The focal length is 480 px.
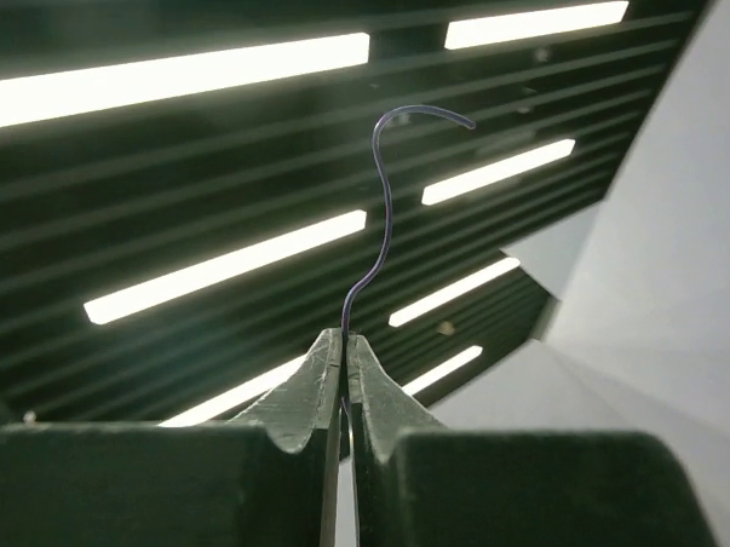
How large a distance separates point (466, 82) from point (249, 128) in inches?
41.22

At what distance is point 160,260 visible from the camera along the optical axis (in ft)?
5.62

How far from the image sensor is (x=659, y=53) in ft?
9.56

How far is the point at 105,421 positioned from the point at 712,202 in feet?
7.21

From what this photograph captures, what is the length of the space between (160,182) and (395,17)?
0.98m

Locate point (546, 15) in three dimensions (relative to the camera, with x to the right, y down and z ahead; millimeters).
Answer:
(814, -1159, 2160)

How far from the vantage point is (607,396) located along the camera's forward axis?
2.884ft

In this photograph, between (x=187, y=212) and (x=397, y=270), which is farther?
(x=397, y=270)

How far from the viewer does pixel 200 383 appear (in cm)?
219.7

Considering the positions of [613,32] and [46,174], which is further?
[613,32]

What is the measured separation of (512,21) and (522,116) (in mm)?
608

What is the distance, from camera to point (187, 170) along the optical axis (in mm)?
1562

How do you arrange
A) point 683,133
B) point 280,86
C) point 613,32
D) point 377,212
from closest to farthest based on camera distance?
point 683,133 < point 280,86 < point 377,212 < point 613,32

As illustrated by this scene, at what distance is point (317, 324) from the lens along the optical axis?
8.116ft

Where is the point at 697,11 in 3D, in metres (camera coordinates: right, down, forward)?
(1.863, -1.467, 2.727)

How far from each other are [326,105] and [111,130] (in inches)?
29.33

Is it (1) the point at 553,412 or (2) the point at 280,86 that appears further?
(2) the point at 280,86

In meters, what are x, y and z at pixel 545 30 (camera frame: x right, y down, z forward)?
(0.827, -1.113, 2.209)

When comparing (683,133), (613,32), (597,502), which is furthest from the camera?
(613,32)

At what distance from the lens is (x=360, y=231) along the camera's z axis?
2.27 meters

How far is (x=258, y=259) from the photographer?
1960mm

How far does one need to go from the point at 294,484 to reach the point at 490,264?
335.2 cm

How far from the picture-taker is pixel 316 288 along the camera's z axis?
2.31 meters
